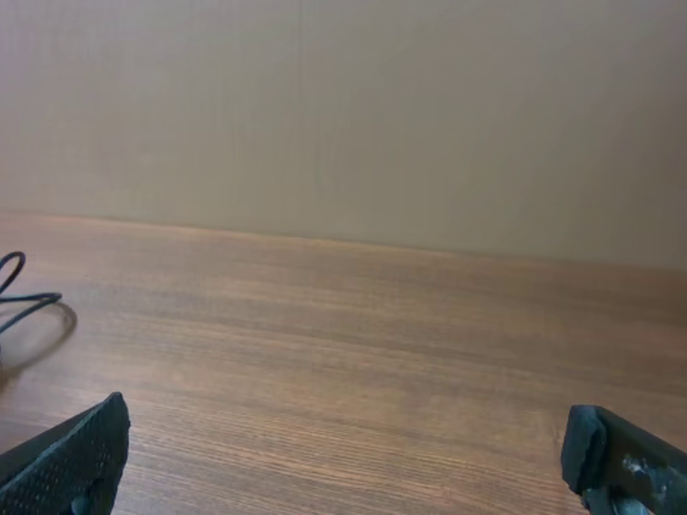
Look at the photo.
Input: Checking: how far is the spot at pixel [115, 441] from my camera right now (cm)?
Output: I'd say 9 cm.
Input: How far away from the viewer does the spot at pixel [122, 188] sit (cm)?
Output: 70 cm or so.
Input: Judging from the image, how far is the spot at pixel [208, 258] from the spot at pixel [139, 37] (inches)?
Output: Approximately 12 in.
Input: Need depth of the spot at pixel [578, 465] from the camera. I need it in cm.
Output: About 9 cm.
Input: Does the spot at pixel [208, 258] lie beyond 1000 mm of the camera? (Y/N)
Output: N
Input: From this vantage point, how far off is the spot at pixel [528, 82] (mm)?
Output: The spot at pixel [528, 82] sits about 522 mm away.
